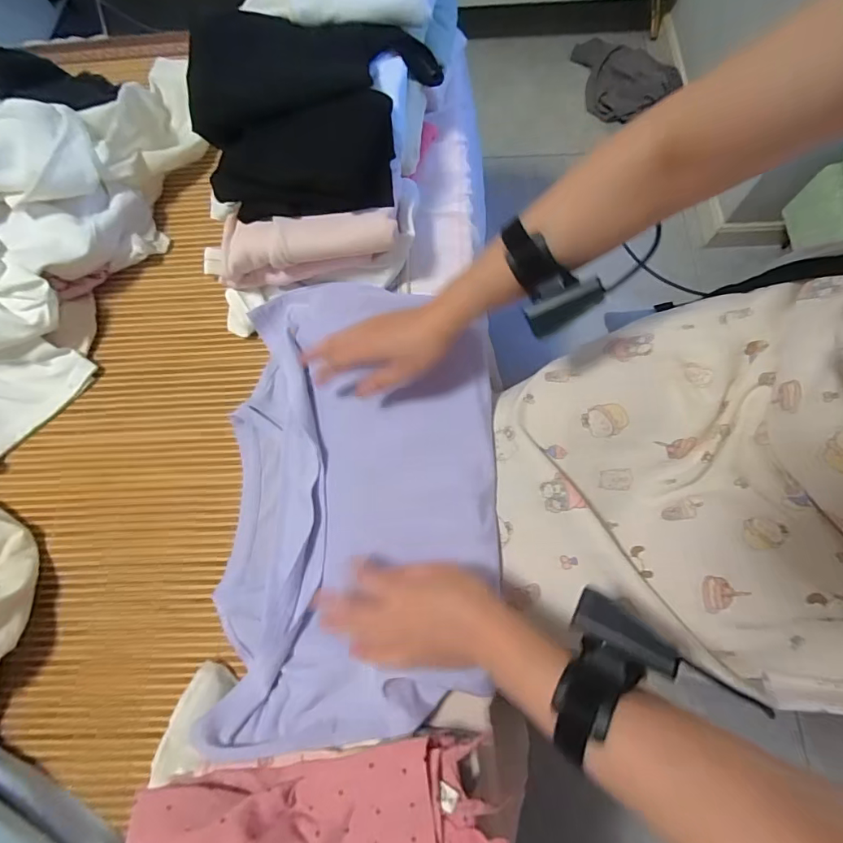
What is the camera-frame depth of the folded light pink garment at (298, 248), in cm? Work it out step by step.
Edges: (219, 252), (395, 244)
Physical size parallel to the image plane ~ 20.4 cm
Apparent size = sqrt((395 - 219)**2 + (252 - 244)**2) = 176 px
Focal length ~ 470 px
Depth = focal length * physical size / apparent size = 470 * 20.4 / 176 = 54.5 cm
